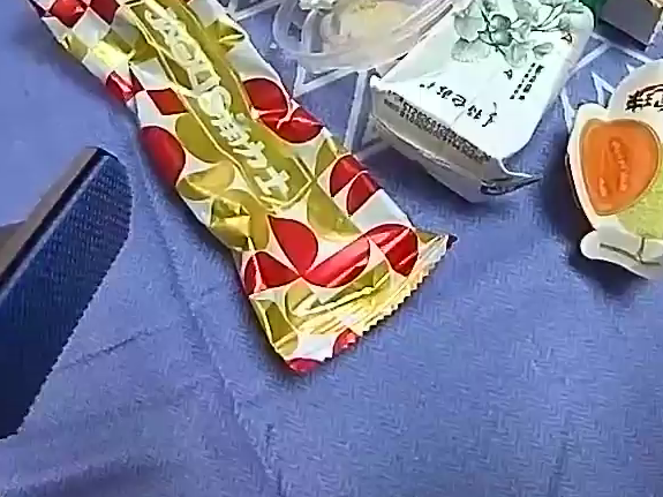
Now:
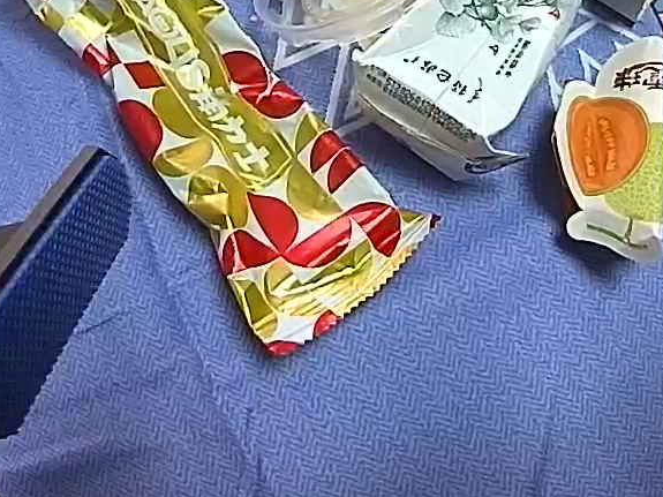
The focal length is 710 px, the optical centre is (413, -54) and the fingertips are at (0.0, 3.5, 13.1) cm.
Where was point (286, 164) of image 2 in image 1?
[306, 187]
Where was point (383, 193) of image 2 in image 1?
[400, 214]
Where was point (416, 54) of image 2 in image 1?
[432, 80]
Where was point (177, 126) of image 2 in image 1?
[199, 152]
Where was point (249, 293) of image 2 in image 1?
[270, 313]
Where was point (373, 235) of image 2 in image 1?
[390, 256]
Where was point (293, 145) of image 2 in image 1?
[313, 169]
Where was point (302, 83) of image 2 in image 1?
[321, 109]
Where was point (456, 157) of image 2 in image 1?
[471, 179]
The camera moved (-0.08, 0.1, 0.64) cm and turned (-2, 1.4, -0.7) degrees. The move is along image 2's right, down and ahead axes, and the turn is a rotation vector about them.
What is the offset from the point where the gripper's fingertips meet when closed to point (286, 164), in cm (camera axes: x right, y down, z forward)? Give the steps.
Match in image 1: (306, 187)
Lens distortion: small
Without the rotation = (306, 187) rotated by (2, -1.4, 0.7) degrees = (287, 159)
Shift in y = 159 − 164 = -5 px, too small to triangulate
Estimated depth ≈ 22.0 cm
Right of the camera ≈ -4.1 cm
Down from the camera ≈ 7.1 cm
Offset = (right, down, depth) − fingertips = (-4.1, 7.1, 22.0) − (0.0, 3.5, 13.1) = (-4.1, 3.6, 8.9) cm
Would the fingertips close on that exact spot? no
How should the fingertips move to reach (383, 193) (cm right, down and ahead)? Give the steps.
Match in image 1: (400, 214)
Lens distortion: too large to triangulate
Estimated depth ≈ 21.3 cm
Right of the camera ≈ -1.0 cm
Down from the camera ≈ 7.7 cm
Offset = (right, down, depth) − fingertips = (-1.0, 7.7, 21.3) − (0.0, 3.5, 13.1) = (-1.0, 4.2, 8.2) cm
Would the fingertips close on that exact spot? no
